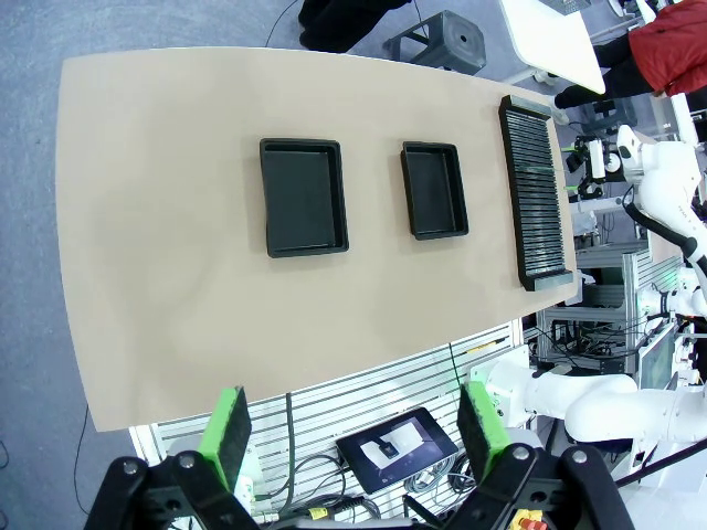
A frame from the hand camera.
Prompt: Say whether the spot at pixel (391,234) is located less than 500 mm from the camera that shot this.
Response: nope

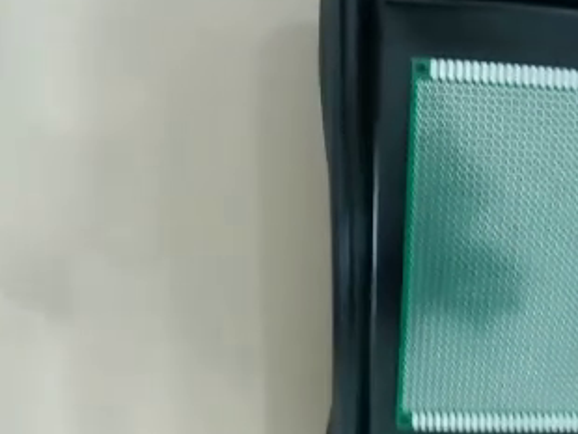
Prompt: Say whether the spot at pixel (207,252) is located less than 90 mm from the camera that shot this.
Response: nope

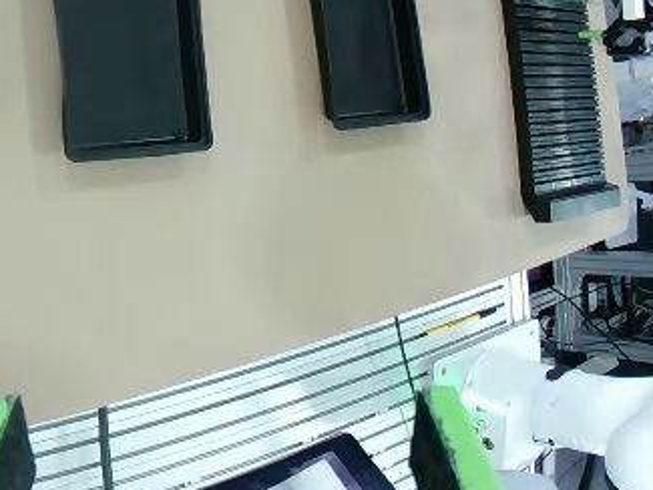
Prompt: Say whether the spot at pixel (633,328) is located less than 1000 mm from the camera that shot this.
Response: nope

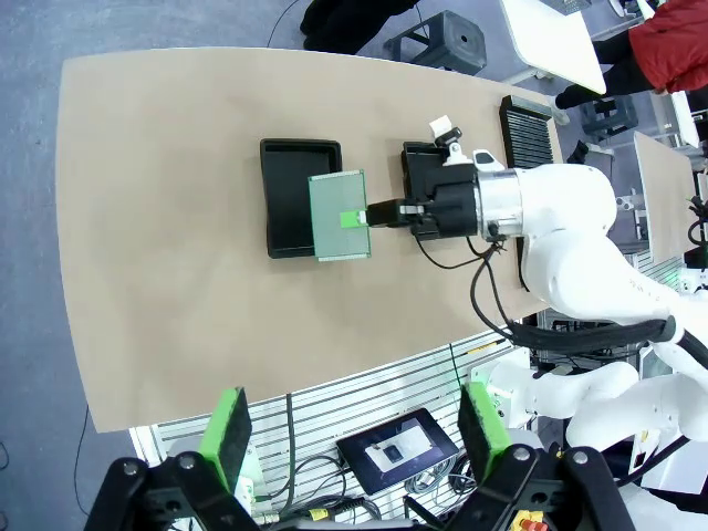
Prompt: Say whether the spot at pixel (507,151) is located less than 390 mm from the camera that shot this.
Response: nope

